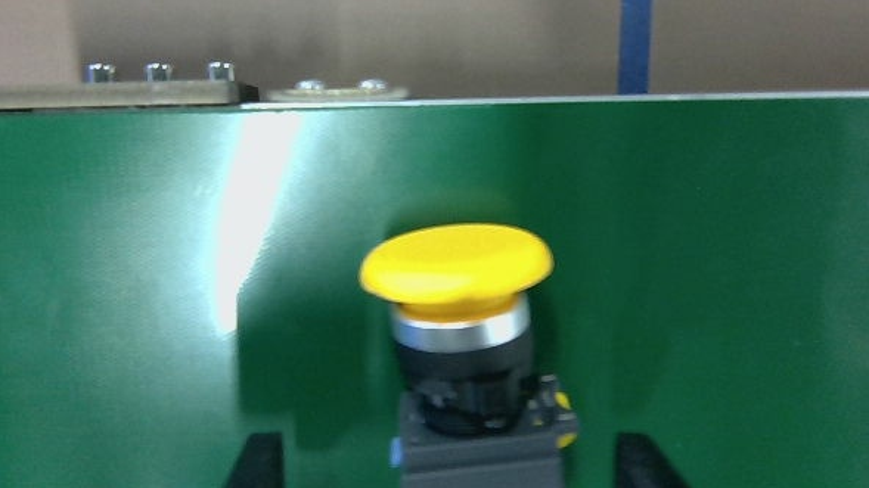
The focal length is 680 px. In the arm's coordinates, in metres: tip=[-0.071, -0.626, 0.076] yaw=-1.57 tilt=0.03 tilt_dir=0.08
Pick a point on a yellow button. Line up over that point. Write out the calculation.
Yellow button: at (464, 270)
Going straight down, the gripper lands at: (456, 458)
Error right in the picture: about 0.002 m
Error up in the picture: about 0.046 m
Picture right, in the arm's axes = (cos(yaw), sin(yaw)) = (cos(-1.57), sin(-1.57)) = (0.001, -1.000)
Picture up, in the arm's axes = (-sin(yaw), cos(yaw)) = (1.000, 0.001)
Move = error right * picture right + error up * picture up = 0.002 * (0.001, -1.000) + 0.046 * (1.000, 0.001) = (0.046, -0.002) m
Goal = tip + move = (-0.071, -0.626) + (0.046, -0.002) = (-0.025, -0.628) m
Distance to move = sqrt(0.046^2 + (-0.002)^2) = 0.046 m
Lined up before moving (within 0.02 m)? 0.046 >= 0.02, so no
